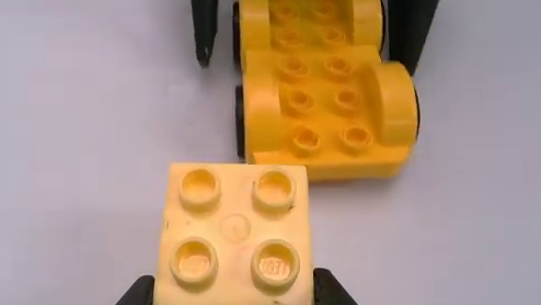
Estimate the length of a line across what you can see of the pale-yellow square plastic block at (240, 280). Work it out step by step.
Physical size ≈ 3.1 cm
Edge pixels: (157, 277), (312, 284)
Size in pixels = sqrt((312 - 157)^2 + (284 - 277)^2) = 155 px
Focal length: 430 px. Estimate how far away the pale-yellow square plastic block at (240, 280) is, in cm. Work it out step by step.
Depth = focal length * physical size / size in pixels = 430 * 3.1 / 155 = 8.6 cm
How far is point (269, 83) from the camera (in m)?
0.144
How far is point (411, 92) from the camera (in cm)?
14.0
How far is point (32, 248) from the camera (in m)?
0.146
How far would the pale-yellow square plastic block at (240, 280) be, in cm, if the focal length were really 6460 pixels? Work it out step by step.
Depth = focal length * physical size / size in pixels = 6460 * 3.1 / 155 = 129.2 cm
